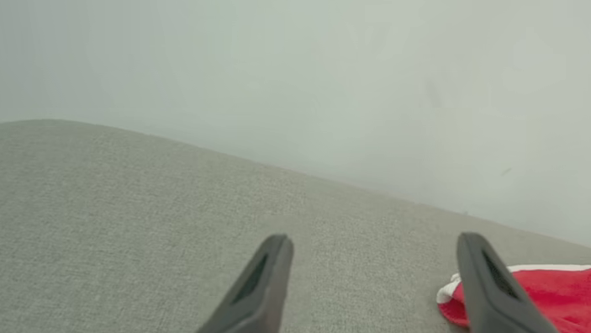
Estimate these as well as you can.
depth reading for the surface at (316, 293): 274 mm.
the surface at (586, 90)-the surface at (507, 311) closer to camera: The surface at (507, 311).
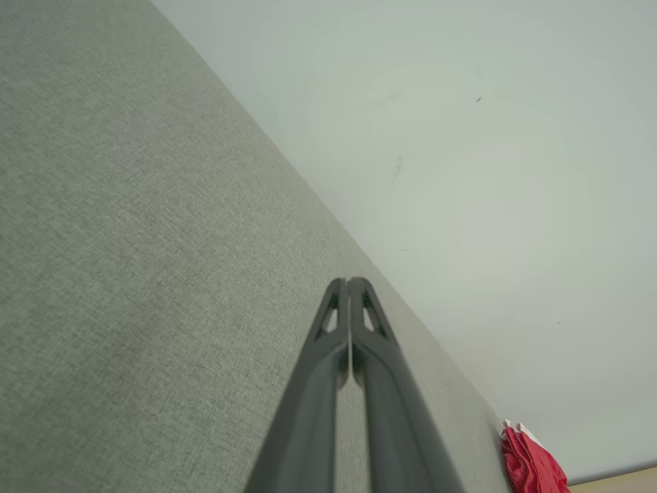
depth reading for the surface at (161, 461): 135 mm.
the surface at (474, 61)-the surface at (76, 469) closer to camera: The surface at (76, 469).
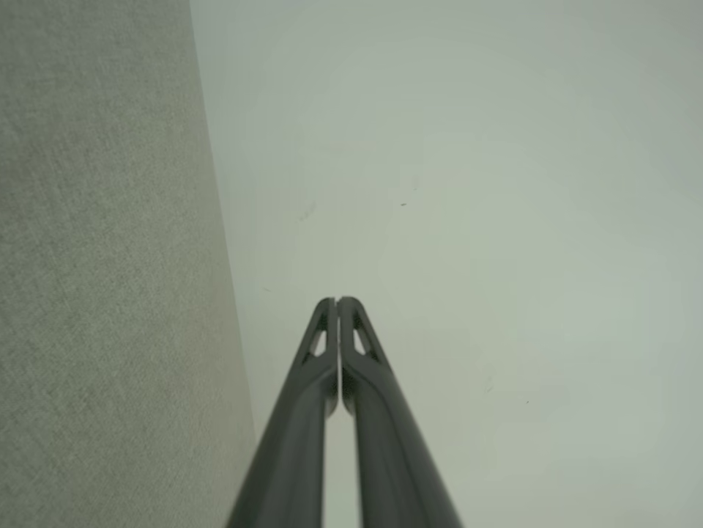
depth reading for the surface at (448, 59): 469 mm.
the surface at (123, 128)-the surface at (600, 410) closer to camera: The surface at (123, 128).
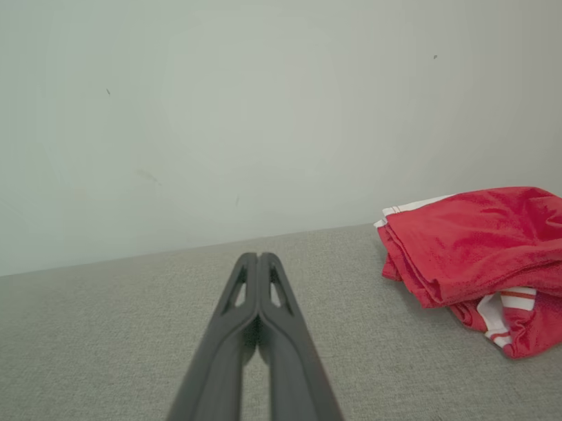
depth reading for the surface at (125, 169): 649 mm.
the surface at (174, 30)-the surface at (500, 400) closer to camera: The surface at (500, 400).
